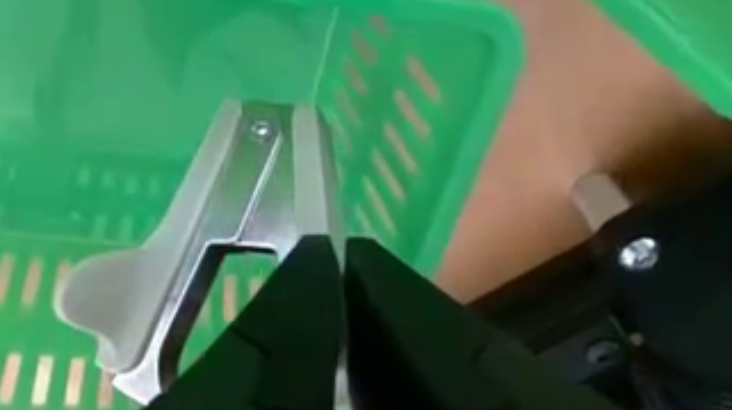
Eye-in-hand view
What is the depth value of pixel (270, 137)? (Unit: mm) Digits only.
128

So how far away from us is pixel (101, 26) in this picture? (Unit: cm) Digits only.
14.8

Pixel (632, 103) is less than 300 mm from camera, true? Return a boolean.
true

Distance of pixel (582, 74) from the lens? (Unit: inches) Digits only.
7.1

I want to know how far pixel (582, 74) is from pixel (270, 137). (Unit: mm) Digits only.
89

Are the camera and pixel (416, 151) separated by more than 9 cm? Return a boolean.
true

